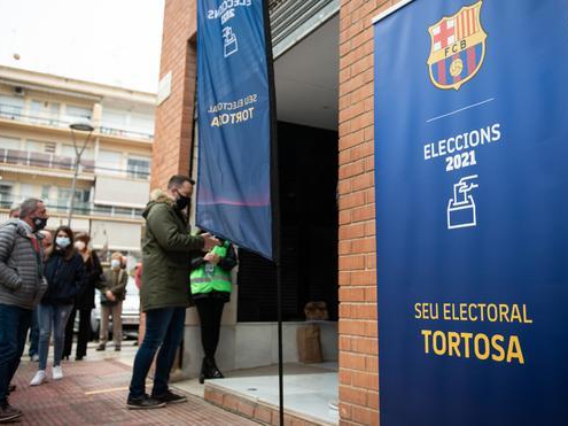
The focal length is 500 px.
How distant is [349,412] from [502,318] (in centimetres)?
135

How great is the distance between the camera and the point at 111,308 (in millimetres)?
9872

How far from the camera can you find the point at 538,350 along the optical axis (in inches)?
81.9

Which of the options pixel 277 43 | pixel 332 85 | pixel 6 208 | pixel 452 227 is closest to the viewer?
pixel 452 227

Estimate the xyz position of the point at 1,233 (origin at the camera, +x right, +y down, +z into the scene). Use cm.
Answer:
(-247, 18, 440)

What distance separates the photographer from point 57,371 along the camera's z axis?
20.4 ft

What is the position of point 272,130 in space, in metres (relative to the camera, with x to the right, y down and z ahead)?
(-0.07, -0.52, 3.15)

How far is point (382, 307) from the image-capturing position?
115 inches

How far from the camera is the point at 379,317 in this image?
295 centimetres

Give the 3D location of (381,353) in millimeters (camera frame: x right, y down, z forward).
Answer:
(566, 811, 2897)

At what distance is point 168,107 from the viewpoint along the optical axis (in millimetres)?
6868

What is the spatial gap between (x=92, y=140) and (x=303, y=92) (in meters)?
37.5

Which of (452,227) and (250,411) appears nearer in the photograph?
(452,227)

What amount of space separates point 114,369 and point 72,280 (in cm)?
150

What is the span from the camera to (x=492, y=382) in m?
2.25

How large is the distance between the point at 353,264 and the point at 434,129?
1077mm

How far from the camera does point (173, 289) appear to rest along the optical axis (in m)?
4.52

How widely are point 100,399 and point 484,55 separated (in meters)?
4.56

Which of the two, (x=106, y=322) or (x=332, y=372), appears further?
(x=106, y=322)

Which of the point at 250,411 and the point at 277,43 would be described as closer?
the point at 250,411

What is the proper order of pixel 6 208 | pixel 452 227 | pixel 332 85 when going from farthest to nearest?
pixel 6 208 > pixel 332 85 > pixel 452 227

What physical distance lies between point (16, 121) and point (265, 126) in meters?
40.5

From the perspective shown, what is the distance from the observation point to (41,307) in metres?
6.25
